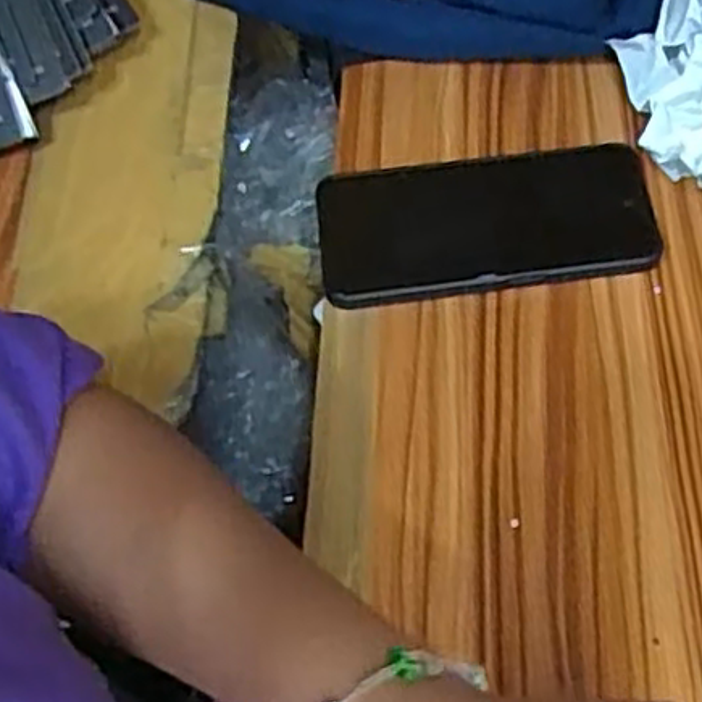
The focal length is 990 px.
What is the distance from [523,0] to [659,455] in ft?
0.876

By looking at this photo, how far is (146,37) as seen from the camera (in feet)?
1.989

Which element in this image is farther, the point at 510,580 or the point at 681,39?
the point at 681,39

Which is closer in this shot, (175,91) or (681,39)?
(681,39)

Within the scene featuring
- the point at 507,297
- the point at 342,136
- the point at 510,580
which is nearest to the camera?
the point at 510,580

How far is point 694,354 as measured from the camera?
0.463m

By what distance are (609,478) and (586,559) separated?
0.039 metres

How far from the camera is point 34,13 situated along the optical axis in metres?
0.561

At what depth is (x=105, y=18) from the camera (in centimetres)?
56.9

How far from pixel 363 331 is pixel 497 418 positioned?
0.081m

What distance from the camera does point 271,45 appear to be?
2.226 feet

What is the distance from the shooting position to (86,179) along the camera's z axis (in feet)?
1.813

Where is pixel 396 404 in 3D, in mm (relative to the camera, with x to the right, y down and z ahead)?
(23, 25, 471)

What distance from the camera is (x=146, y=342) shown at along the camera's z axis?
1.652ft

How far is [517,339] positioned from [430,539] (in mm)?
111

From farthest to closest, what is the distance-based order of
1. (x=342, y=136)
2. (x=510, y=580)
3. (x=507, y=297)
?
(x=342, y=136), (x=507, y=297), (x=510, y=580)

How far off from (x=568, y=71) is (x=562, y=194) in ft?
0.326

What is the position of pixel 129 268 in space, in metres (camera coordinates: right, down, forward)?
(-0.106, -0.042, 0.518)

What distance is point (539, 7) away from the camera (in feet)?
1.765

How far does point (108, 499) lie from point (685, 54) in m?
0.376

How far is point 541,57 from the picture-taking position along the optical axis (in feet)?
1.828

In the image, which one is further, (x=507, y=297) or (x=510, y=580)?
(x=507, y=297)

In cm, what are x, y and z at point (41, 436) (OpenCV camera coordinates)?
(-9.9, 2.8, 35.2)
